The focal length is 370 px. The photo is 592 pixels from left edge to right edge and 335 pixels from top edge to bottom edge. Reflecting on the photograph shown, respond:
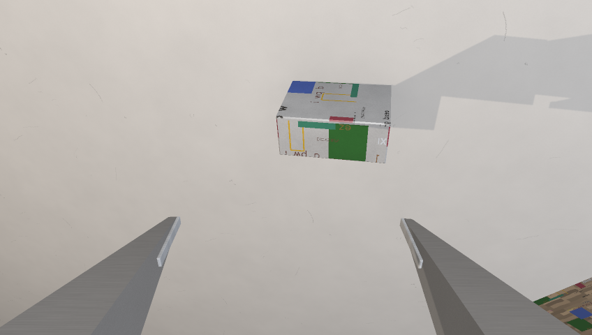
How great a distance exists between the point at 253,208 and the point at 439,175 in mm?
186

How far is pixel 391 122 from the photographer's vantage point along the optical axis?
293mm

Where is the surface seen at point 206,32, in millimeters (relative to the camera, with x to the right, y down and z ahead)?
(-67, -101, 277)

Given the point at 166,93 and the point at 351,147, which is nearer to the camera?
the point at 351,147

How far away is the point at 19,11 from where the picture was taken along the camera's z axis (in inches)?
11.77

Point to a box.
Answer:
(335,121)

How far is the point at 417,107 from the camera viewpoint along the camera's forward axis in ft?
0.92

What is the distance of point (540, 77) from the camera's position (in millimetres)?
249

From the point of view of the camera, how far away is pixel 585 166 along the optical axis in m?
0.28

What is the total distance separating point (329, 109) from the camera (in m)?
0.25

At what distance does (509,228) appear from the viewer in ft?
1.10

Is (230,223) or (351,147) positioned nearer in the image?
(351,147)

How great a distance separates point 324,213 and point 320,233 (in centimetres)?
3.1

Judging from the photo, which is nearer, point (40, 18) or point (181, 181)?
point (40, 18)

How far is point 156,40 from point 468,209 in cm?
30.0

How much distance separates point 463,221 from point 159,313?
484mm

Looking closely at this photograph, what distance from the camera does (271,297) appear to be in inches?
19.41

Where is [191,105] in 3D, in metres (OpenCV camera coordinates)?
(-0.091, -0.054, 0.323)
